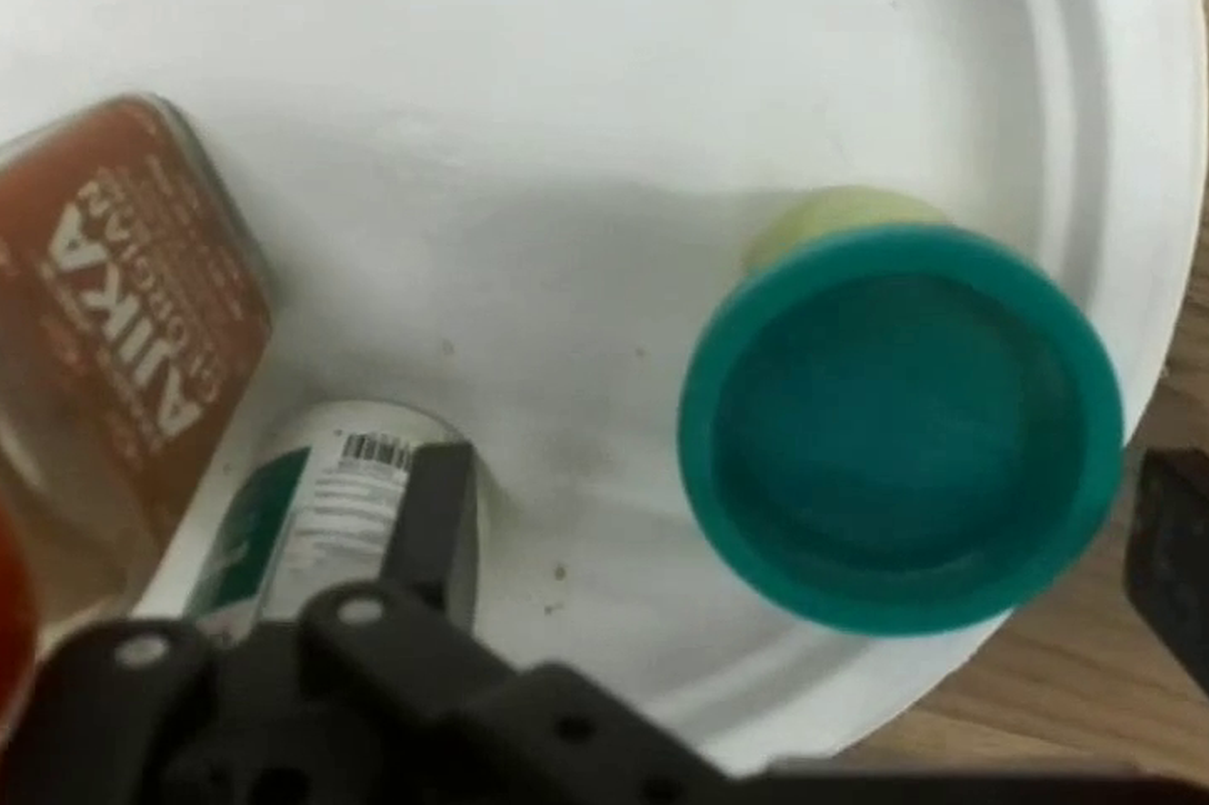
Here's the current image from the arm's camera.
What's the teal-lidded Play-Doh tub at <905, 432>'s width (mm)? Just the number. 53
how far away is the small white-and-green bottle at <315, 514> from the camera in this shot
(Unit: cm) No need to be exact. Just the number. 16
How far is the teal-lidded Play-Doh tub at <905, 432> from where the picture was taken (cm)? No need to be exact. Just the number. 15
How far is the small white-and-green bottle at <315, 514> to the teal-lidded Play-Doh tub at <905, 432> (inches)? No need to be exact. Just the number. 3
